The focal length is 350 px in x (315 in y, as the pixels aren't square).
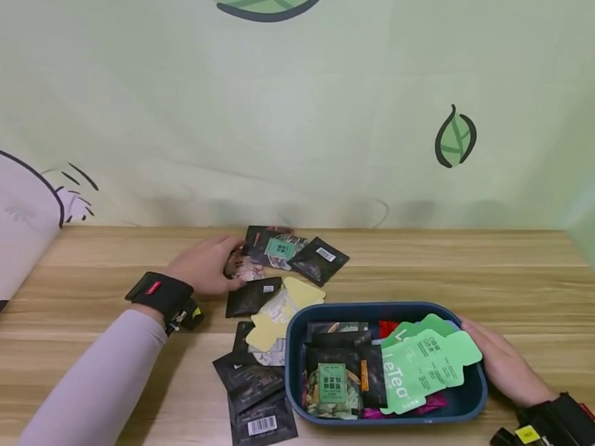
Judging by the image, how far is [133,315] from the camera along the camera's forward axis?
446mm

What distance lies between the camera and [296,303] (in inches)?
22.23

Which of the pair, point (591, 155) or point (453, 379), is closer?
point (453, 379)

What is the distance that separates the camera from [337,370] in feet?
1.48

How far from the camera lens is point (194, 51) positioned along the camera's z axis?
47.0 centimetres

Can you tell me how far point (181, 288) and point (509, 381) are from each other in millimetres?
429

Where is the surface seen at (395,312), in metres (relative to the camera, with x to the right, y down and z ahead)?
(0.144, 0.145, 0.511)

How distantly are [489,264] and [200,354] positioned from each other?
1.706ft

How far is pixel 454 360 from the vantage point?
0.43m

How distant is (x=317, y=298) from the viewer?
578 mm

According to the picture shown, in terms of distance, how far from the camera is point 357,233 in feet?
2.25

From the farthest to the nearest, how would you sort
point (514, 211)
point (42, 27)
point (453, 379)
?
point (514, 211) > point (42, 27) > point (453, 379)

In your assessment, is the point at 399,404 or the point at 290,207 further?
the point at 290,207

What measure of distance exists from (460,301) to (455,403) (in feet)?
0.58

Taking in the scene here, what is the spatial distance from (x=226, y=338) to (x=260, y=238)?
208 millimetres

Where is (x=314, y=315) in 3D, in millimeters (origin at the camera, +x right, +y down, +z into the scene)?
(25, 151, 518)

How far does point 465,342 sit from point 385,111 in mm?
360

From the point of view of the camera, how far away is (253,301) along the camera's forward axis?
0.58 meters

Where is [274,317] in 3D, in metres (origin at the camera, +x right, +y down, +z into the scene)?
(-0.035, 0.164, 0.549)

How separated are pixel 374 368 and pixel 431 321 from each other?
0.11m

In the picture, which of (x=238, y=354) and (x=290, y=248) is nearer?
(x=238, y=354)

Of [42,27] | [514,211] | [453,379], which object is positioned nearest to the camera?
[453,379]

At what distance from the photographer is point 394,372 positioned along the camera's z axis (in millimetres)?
438
